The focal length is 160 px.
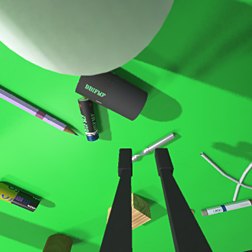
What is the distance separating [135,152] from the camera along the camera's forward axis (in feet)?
0.711

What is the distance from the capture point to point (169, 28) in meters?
0.146

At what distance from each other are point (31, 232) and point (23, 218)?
0.137 ft

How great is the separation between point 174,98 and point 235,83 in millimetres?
66

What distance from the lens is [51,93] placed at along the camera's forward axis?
17.7 cm

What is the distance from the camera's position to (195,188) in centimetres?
25.2

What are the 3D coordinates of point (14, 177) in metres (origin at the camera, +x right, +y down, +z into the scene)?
(-0.159, 0.074, 0.240)

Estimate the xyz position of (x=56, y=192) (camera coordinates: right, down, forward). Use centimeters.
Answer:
(-10.7, 10.3, 25.6)

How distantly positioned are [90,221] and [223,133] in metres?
0.264

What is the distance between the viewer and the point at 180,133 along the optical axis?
201 millimetres

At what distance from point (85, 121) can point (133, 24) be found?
0.486 feet

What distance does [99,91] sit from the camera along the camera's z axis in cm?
14.2

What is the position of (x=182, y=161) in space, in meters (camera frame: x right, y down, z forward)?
(0.080, 0.050, 0.224)

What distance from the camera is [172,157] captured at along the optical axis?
0.221 meters

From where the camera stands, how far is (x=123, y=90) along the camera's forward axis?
0.475ft

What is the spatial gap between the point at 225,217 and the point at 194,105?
0.242m

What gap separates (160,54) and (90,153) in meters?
0.146

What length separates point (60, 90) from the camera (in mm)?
175
